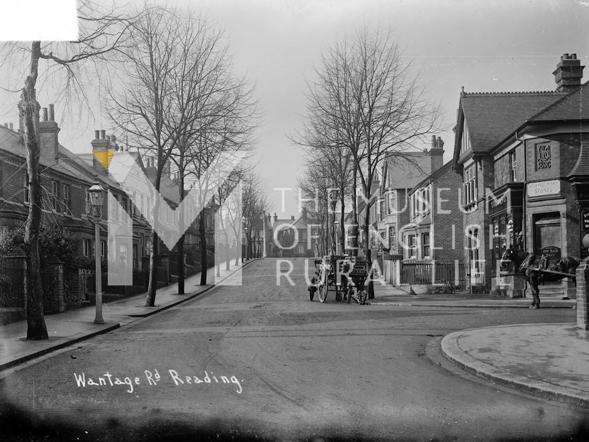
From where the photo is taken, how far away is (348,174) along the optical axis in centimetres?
3336

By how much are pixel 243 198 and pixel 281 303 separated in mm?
36119

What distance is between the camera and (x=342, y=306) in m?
20.0

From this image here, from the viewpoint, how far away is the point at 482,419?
19.7 feet

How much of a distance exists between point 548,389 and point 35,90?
36.7 ft

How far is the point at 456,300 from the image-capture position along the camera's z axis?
22.7 m

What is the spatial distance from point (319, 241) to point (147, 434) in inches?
2695

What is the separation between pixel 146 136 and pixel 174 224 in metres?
36.0

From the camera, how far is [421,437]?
214 inches

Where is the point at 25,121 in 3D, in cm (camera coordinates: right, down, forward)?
(-565, -209, 1150)

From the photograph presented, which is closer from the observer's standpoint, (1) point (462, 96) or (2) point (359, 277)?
(2) point (359, 277)

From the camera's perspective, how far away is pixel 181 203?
93.1 feet

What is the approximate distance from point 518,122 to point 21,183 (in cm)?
2402

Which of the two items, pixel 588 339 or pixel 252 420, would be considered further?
pixel 588 339

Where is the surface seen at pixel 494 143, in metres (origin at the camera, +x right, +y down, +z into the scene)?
(9.57, -3.70, 26.05)

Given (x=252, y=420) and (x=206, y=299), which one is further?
(x=206, y=299)

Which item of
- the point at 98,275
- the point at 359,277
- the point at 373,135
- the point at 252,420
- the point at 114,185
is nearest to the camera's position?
the point at 252,420

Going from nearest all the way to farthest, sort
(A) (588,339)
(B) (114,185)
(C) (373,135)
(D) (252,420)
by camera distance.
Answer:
(D) (252,420), (A) (588,339), (C) (373,135), (B) (114,185)

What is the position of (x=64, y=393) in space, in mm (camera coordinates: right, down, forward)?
(-3040, 2276, 7211)

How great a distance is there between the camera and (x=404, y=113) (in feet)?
77.9

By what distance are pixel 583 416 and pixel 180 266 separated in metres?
22.8

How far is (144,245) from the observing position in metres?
46.8

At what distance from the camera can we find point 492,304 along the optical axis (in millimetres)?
20229
